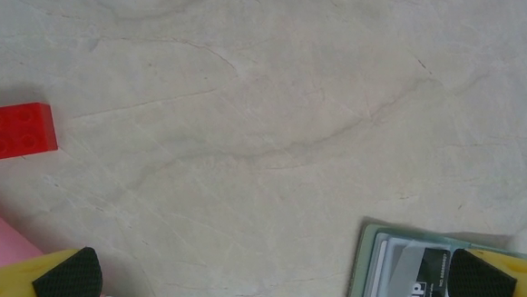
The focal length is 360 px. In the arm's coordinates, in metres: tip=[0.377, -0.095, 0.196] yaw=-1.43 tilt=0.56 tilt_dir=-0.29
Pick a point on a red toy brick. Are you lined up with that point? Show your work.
Red toy brick: pixel (19, 130)
Going straight down, the gripper lands at: (212, 193)
Error right in the image: about -0.121 m
Error up in the image: about 0.045 m
Image right, in the arm's axes = (cos(yaw), sin(yaw)) = (cos(-1.43), sin(-1.43)) = (0.140, -0.990)
Image up, in the arm's axes = (-sin(yaw), cos(yaw)) = (0.990, 0.140)
Move = error right * image right + error up * image up = -0.121 * (0.140, -0.990) + 0.045 * (0.990, 0.140) = (0.028, 0.126) m
Goal = tip + move = (0.377, -0.095) + (0.028, 0.126) = (0.405, 0.031) m
Length of the move = sqrt(0.028^2 + 0.126^2) = 0.129 m
Lined up (within 0.02 m)? 0.129 >= 0.02, so no
